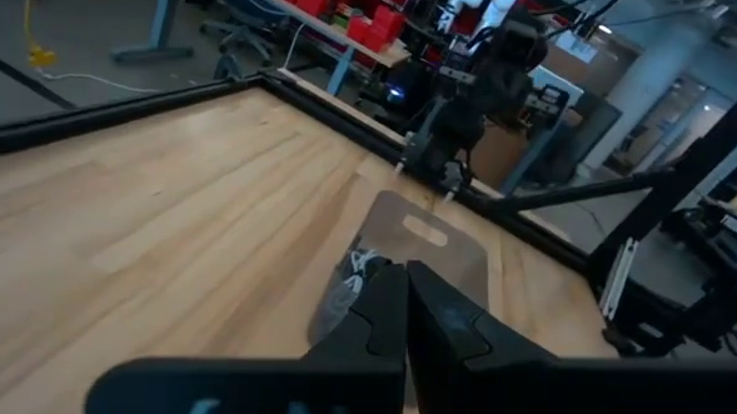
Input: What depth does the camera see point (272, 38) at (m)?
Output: 3.858 m
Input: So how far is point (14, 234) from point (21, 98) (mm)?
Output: 2149 mm
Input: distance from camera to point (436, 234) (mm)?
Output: 470 mm
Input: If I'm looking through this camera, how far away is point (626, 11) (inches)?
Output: 162.0 in
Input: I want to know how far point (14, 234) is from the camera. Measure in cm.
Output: 30.4 cm
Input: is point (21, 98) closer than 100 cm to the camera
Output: No
